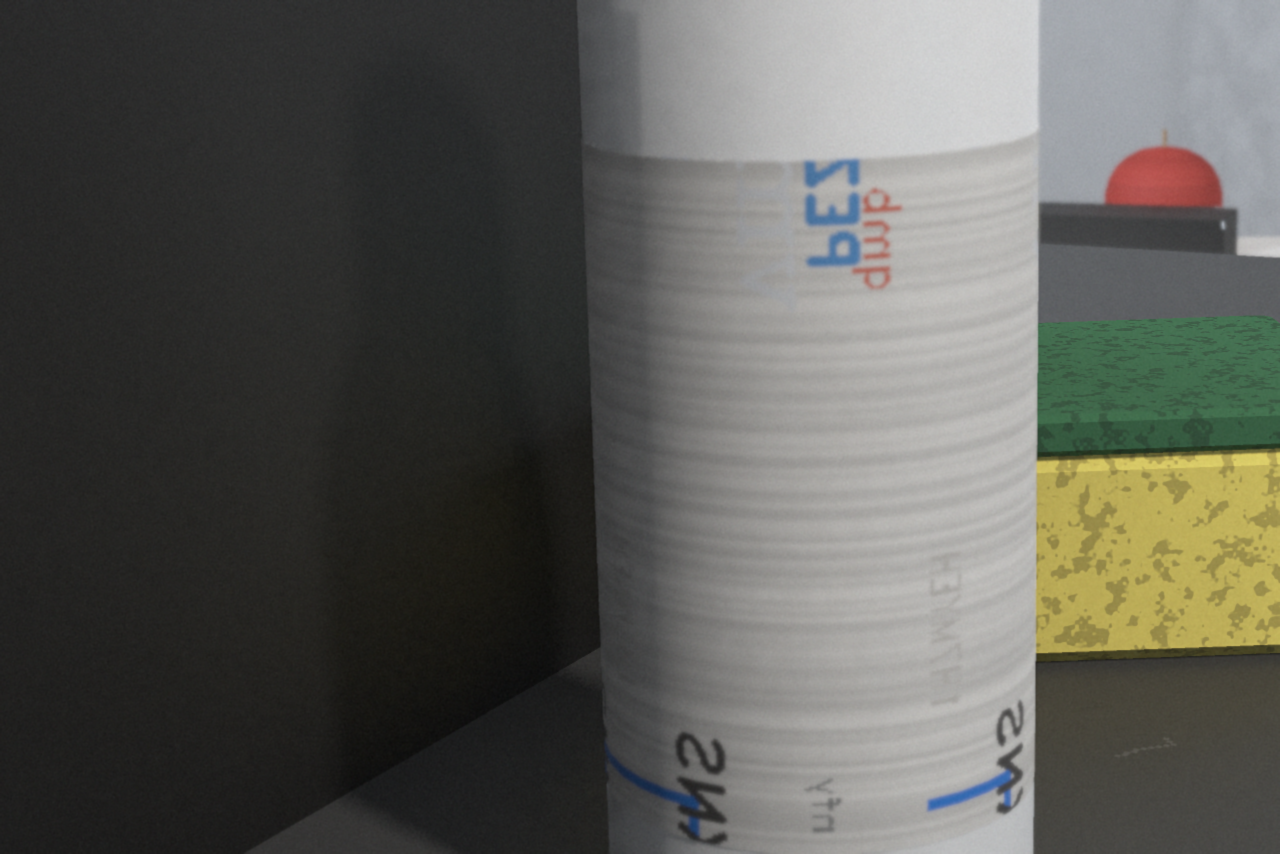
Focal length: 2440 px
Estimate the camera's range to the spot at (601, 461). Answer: 25.5 cm
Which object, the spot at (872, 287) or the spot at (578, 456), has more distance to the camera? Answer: the spot at (578, 456)
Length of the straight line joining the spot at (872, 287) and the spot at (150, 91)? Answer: 8.4 cm
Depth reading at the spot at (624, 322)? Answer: 24.5 cm
